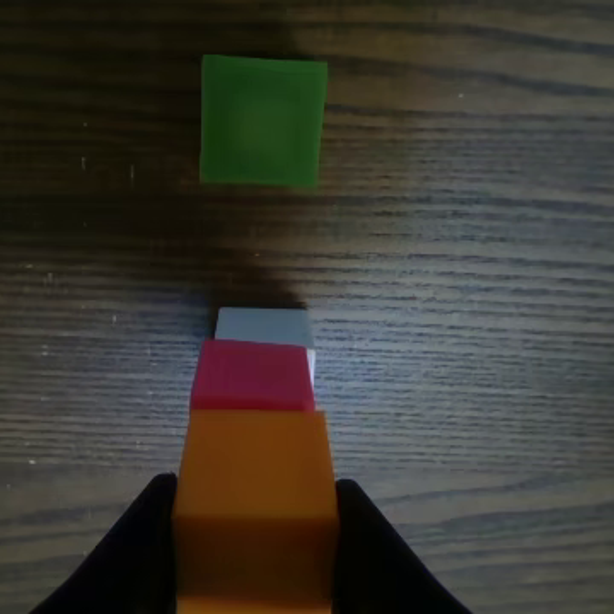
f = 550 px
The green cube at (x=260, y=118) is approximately 26 mm in width.
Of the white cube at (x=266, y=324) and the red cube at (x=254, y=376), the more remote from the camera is the white cube.
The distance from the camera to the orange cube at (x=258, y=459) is 91 mm.
